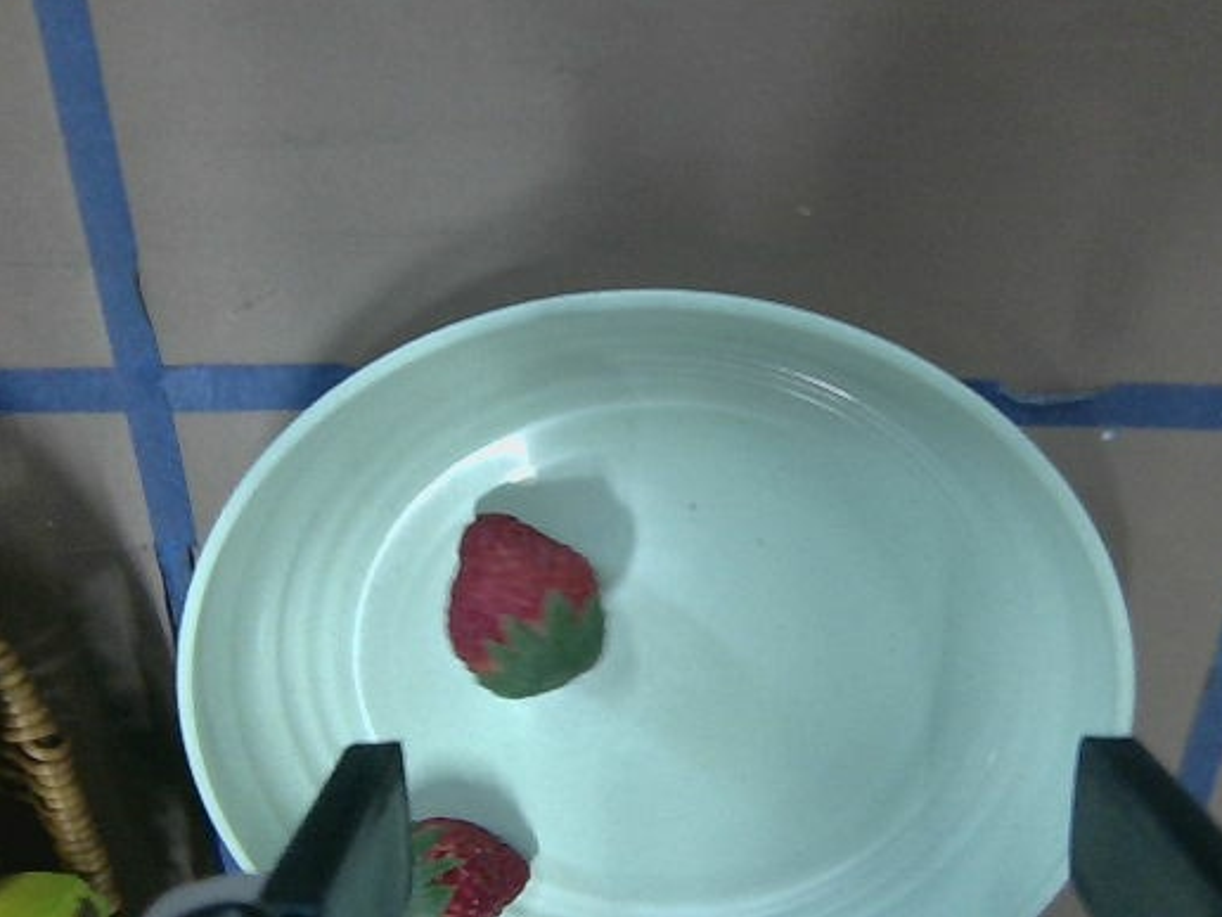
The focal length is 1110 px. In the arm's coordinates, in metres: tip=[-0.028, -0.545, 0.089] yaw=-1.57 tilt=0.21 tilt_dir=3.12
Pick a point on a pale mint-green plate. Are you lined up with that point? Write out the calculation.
Pale mint-green plate: at (789, 813)
Spot straight below the gripper: (722, 530)
Offset right in the picture ≈ 0.016 m
Offset up in the picture ≈ -0.076 m
Picture right, in the arm's axes = (cos(yaw), sin(yaw)) = (cos(-1.57), sin(-1.57)) = (0.001, -1.000)
Picture up, in the arm's axes = (-sin(yaw), cos(yaw)) = (1.000, 0.001)
Move = offset right · picture right + offset up · picture up = 0.016 · (0.001, -1.000) + (-0.076) · (1.000, 0.001) = (-0.076, -0.016) m
Goal = tip + move = (-0.028, -0.545) + (-0.076, -0.016) = (-0.104, -0.561) m
Distance to move = √((-0.076)² + (-0.016)²) = 0.078 m
Lined up (within 0.02 m)? 0.078 ≥ 0.02, so no
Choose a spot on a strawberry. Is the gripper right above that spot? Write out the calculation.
Strawberry: at (526, 607)
Spot straight below the gripper: (722, 530)
Offset right in the picture ≈ -0.040 m
Offset up in the picture ≈ -0.010 m
Picture right, in the arm's axes = (cos(yaw), sin(yaw)) = (cos(-1.57), sin(-1.57)) = (0.001, -1.000)
Picture up, in the arm's axes = (-sin(yaw), cos(yaw)) = (1.000, 0.001)
Move = offset right · picture right + offset up · picture up = -0.040 · (0.001, -1.000) + (-0.010) · (1.000, 0.001) = (-0.010, 0.040) m
Goal = tip + move = (-0.028, -0.545) + (-0.010, 0.040) = (-0.038, -0.505) m
Distance to move = √((-0.010)² + 0.040²) = 0.041 m
Lined up (within 0.02 m)? 0.041 ≥ 0.02, so no
